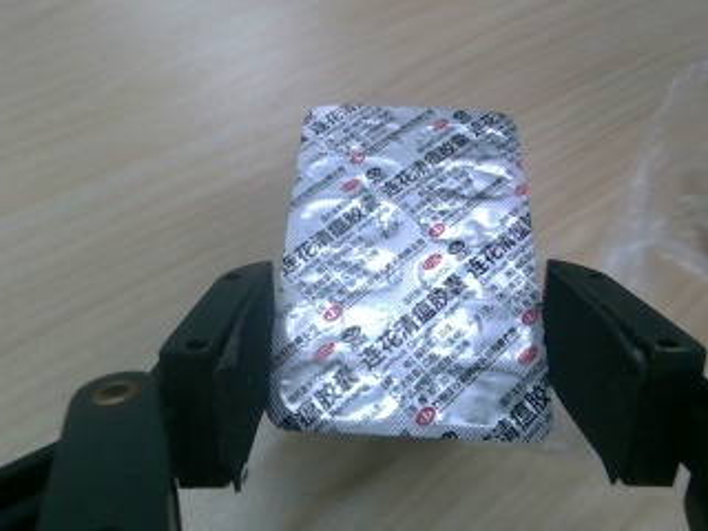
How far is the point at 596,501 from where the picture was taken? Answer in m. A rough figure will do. Roughly 0.13 metres.
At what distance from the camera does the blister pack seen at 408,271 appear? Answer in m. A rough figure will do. It's about 0.10 metres away.
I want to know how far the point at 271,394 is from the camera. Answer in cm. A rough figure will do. It's about 9 centimetres away.
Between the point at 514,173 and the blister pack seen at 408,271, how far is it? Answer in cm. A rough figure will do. I'd say 4 centimetres.
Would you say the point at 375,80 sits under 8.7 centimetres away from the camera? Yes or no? No.
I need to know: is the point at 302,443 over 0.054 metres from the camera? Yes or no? Yes.
